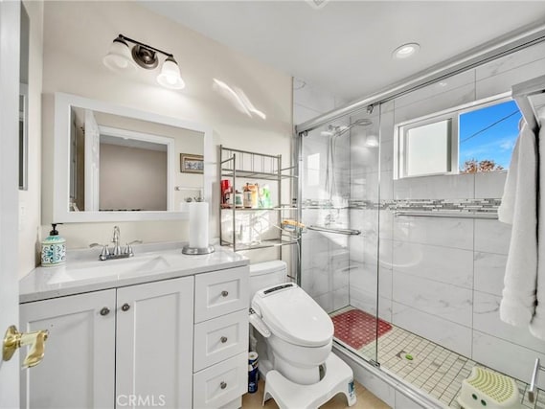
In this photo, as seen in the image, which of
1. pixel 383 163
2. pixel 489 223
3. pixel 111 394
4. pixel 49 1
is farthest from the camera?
pixel 383 163

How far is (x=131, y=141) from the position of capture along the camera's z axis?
139 cm

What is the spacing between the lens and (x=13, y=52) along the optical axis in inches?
18.6

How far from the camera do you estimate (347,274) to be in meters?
2.38

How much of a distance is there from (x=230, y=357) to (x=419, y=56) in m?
2.48

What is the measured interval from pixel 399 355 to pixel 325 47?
7.91ft

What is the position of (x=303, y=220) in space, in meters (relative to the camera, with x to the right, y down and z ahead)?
(0.29, 0.15, 2.14)

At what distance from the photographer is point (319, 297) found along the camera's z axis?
7.22 ft

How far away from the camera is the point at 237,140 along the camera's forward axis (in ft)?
5.89

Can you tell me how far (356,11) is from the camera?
1.37 meters

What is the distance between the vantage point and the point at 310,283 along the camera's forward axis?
2.15 meters

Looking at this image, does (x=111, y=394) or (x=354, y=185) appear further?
(x=354, y=185)

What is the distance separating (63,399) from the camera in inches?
32.8

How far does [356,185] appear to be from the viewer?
234 cm

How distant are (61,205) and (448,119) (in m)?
2.69

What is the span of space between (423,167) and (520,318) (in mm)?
1628

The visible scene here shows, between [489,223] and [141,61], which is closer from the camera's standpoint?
[141,61]

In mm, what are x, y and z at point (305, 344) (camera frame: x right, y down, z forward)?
(176, 750, 1208)

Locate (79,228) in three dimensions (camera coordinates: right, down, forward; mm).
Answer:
(-1051, 130, 1233)

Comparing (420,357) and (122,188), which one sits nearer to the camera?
(122,188)

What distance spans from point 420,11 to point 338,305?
241cm

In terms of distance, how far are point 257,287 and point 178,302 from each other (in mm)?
679

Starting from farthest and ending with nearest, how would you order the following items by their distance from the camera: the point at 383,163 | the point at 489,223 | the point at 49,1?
the point at 383,163
the point at 489,223
the point at 49,1
